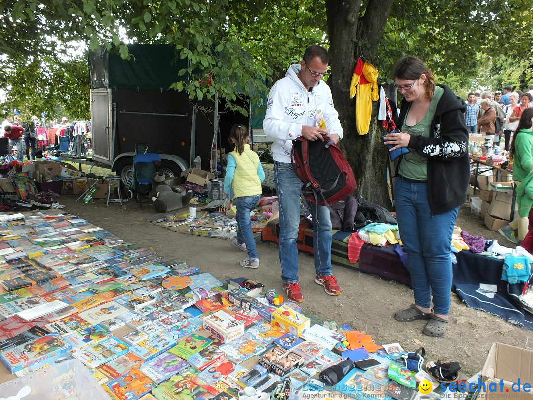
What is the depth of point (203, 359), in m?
2.393
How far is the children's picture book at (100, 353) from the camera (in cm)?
241.6
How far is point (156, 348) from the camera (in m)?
2.498
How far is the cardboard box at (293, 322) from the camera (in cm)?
271.9
